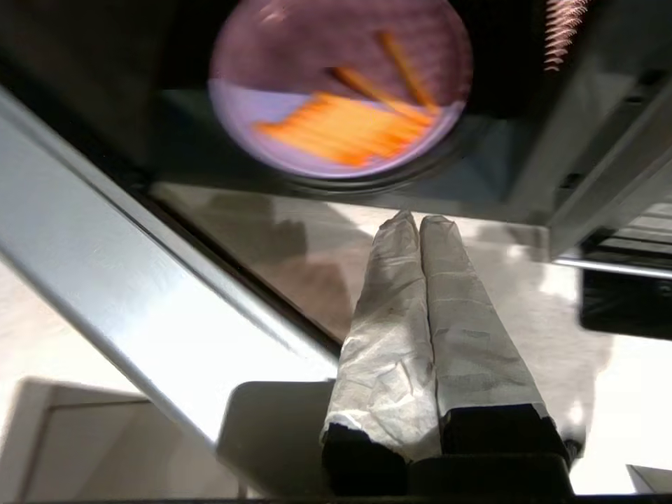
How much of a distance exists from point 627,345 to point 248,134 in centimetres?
36.1

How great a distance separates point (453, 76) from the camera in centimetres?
36.3

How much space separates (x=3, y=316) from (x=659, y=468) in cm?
60.1

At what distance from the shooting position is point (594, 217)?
10.72 inches

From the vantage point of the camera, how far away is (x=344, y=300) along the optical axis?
41.3 cm

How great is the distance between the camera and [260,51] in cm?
41.3

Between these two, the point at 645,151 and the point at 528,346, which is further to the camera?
the point at 528,346

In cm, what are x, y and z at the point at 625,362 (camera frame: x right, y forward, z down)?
(24.2, 35.8, 9.2)

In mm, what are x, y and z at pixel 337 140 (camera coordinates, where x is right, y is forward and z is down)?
(2, 377, -92)

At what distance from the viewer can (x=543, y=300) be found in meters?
0.38

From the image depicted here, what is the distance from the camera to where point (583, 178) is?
279 mm

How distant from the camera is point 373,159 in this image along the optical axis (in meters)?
0.36

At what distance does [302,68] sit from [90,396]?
0.37m

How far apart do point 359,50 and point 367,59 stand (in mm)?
12

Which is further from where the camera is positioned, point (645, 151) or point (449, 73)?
point (449, 73)

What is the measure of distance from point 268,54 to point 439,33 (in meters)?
0.15

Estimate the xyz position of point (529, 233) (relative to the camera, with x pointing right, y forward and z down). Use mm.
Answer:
(176, 400, -17)

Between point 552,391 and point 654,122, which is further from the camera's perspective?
point 552,391

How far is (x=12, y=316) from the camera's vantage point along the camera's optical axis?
466 mm

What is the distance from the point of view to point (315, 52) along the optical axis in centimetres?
41.2

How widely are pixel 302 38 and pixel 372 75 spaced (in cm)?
7.5
